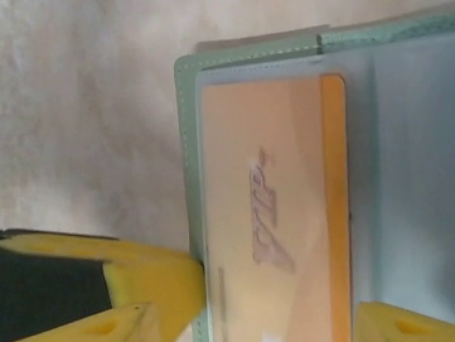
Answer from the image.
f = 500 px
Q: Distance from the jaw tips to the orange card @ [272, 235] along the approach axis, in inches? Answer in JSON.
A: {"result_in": 1.7}
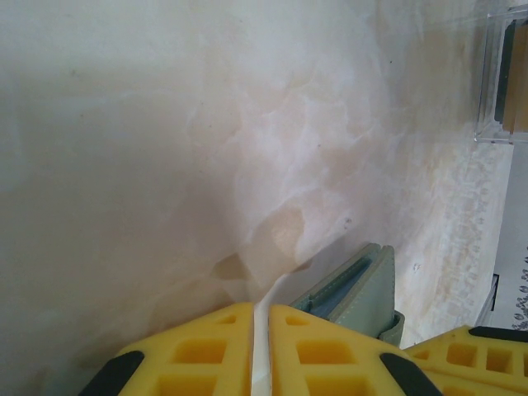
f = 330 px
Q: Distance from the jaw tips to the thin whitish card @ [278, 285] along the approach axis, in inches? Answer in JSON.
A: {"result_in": 0.6}
